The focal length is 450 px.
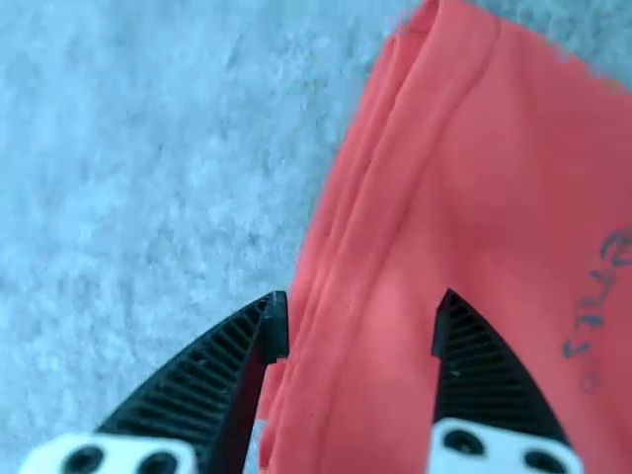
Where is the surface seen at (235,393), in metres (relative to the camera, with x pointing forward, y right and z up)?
(0.091, -0.014, -0.033)

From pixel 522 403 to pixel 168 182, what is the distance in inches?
4.89

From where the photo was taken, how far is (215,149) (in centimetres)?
15.3

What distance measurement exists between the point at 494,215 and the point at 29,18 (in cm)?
15.7

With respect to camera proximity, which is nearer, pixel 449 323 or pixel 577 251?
pixel 449 323

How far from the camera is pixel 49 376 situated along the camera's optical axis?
183 millimetres

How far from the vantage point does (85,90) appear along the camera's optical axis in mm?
146

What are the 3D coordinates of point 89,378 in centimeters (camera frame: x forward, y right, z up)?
(18.3, -8.7, -6.0)

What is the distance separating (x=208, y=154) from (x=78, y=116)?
0.04 meters

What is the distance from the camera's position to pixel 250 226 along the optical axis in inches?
6.38

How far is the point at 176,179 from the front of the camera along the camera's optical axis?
15.7cm

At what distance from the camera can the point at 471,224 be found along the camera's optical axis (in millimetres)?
143

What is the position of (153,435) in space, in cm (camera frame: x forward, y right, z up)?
(7.9, -2.6, -3.6)

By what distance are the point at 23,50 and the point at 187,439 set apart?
0.13 meters

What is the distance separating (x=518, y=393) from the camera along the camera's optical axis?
0.09 metres

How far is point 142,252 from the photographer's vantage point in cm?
16.6

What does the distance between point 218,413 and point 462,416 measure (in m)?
0.04

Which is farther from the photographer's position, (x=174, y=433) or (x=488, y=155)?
(x=488, y=155)

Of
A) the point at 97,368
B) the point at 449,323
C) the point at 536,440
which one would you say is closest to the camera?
the point at 536,440

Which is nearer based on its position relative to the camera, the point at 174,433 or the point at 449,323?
the point at 174,433

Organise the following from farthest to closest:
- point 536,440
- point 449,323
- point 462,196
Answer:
point 462,196 > point 449,323 > point 536,440

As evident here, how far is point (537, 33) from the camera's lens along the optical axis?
13.5cm

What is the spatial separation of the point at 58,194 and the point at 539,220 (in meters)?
0.16
